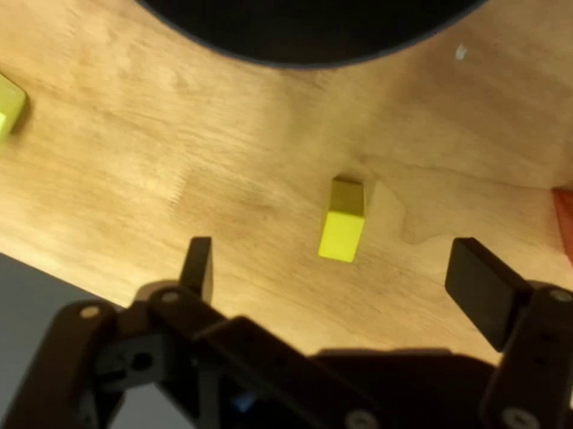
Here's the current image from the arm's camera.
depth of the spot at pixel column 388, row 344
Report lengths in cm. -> Looks like 30.7 centimetres.
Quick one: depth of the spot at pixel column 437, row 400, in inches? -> It's about 3.3 inches away.
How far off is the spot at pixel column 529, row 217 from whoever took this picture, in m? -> The camera is 0.245 metres from the spot at pixel column 529, row 217.
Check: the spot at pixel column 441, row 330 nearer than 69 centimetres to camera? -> Yes.
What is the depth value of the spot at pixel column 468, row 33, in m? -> 0.202 metres.
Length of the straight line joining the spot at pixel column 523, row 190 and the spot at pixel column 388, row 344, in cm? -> About 13.5 centimetres, straight-line.
